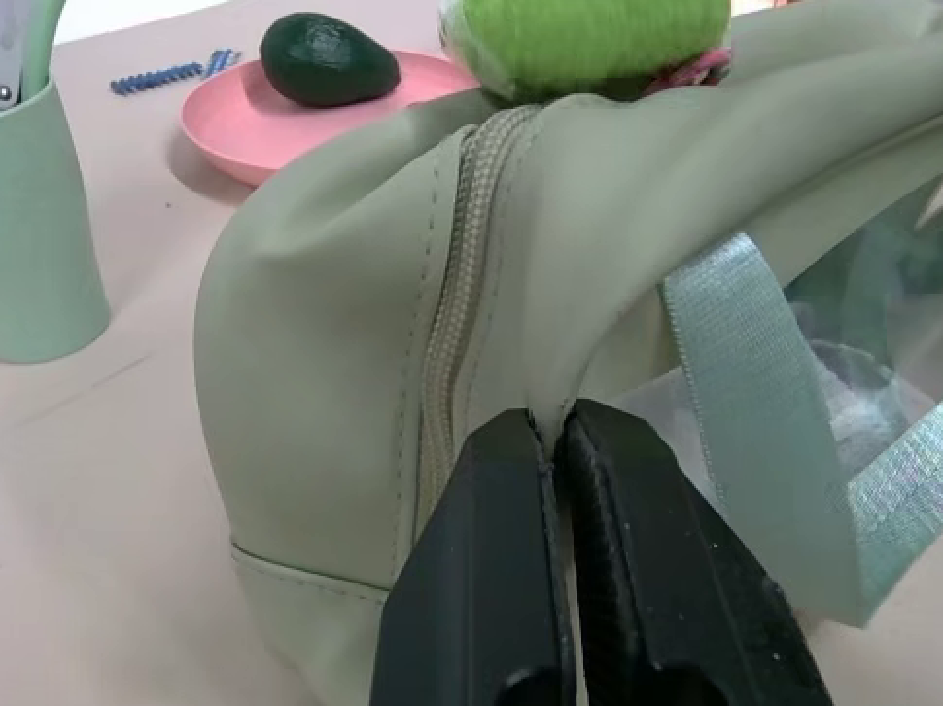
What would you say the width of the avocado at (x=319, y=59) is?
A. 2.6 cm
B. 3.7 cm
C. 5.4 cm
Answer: C. 5.4 cm
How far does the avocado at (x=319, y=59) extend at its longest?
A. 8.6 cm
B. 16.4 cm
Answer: A. 8.6 cm
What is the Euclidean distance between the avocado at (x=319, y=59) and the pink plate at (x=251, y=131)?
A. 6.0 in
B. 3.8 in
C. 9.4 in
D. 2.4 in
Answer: D. 2.4 in
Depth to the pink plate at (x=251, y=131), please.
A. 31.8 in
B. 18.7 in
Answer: B. 18.7 in
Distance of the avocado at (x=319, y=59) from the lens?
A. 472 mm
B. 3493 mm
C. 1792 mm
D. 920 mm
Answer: A. 472 mm
